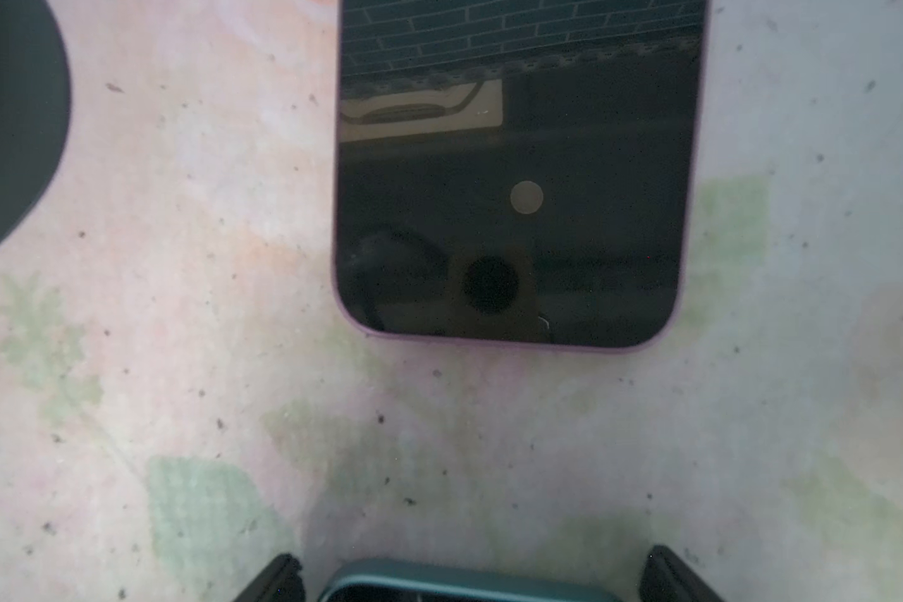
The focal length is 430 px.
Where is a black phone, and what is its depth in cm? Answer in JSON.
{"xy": [524, 43], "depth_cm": 8.3}
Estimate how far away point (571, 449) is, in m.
0.096
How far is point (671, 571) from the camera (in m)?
0.084
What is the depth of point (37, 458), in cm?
10.2
